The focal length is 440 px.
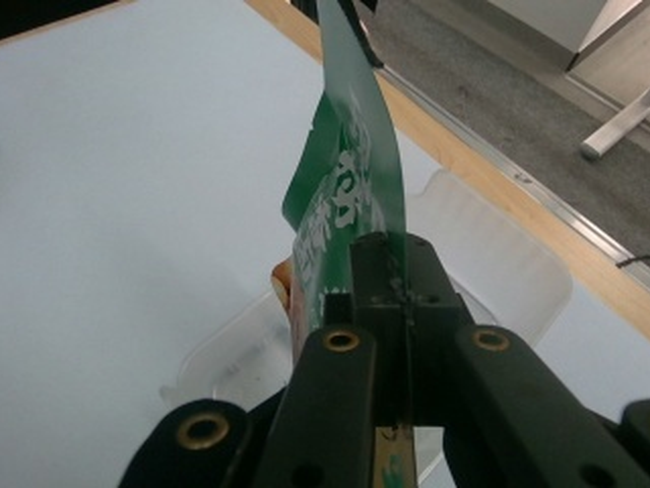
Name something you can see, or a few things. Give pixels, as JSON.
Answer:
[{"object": "snack bag", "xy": [352, 204]}]

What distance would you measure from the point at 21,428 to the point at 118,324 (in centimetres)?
8.7

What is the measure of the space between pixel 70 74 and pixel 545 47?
1.547m

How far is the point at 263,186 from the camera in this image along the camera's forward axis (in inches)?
16.31

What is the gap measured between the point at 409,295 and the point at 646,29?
7.166 feet

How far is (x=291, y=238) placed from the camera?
0.387 m

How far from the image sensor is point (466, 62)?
149.2 cm

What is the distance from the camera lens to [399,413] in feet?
0.260

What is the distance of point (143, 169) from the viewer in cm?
41.5

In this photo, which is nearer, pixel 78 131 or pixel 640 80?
pixel 78 131

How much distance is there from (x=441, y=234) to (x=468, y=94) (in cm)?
122.5

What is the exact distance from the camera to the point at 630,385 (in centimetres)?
33.8

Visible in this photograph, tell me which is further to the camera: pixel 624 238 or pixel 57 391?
pixel 624 238

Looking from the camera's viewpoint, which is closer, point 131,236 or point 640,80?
point 131,236

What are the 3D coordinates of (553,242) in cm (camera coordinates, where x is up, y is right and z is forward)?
(0.1, 22.2, 41.7)

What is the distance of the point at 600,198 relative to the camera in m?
1.246

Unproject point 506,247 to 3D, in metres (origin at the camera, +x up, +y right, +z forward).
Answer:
(-0.002, 0.134, 0.317)

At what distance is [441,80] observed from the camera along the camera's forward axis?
1.442m
